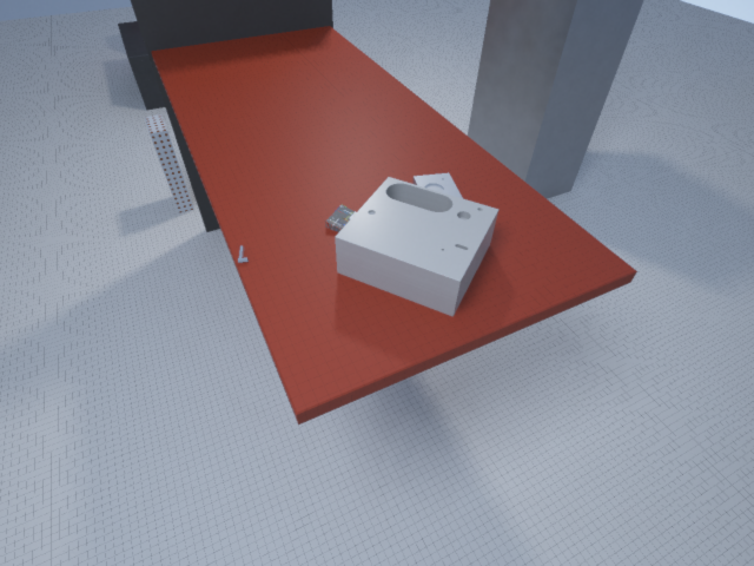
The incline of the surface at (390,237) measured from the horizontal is 0°.
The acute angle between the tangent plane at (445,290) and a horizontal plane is 90°.
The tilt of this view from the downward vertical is 44°.
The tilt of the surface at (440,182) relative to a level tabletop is 4°.
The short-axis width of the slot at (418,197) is 5.0 centimetres.
